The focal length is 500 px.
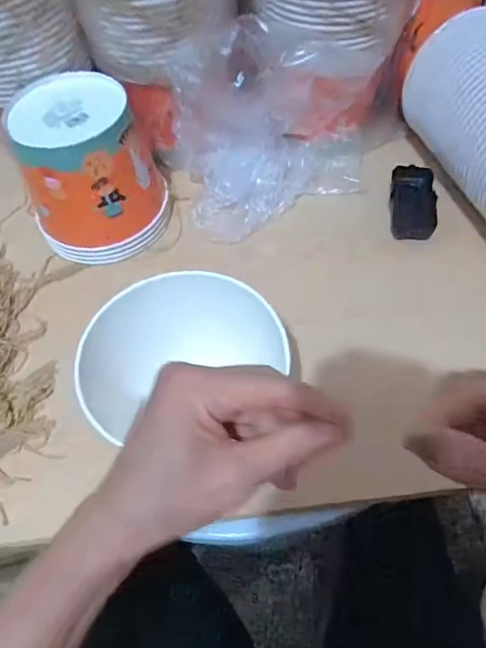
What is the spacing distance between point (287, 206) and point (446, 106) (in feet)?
0.746

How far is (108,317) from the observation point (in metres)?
0.406

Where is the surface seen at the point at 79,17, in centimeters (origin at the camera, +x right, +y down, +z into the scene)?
(-18.3, -34.2, 55.4)

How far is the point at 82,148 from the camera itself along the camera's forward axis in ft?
1.677

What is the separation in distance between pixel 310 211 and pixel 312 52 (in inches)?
6.96

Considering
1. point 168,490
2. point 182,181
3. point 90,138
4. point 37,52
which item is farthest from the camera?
point 182,181

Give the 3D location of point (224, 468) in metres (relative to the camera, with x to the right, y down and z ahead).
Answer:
(-0.009, 0.070, 0.242)

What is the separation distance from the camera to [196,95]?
0.562 m

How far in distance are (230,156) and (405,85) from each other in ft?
0.796

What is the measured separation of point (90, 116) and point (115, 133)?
4.0 cm

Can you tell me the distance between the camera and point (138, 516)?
0.754 ft

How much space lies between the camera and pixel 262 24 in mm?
519

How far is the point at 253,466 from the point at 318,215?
0.437 metres

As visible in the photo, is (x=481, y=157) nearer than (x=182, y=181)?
Yes

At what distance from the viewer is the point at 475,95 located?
1.908ft

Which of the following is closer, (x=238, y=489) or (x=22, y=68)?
(x=238, y=489)

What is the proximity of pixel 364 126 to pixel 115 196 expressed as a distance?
360mm

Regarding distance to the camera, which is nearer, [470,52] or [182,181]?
[470,52]

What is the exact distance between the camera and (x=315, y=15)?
1.723 ft

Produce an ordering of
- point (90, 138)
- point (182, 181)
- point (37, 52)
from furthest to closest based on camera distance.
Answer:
point (182, 181) → point (37, 52) → point (90, 138)

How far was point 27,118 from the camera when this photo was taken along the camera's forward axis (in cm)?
53.8

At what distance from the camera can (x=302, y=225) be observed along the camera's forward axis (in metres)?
0.625

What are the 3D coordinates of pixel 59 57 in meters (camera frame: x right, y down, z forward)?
(-0.214, -0.310, 0.576)
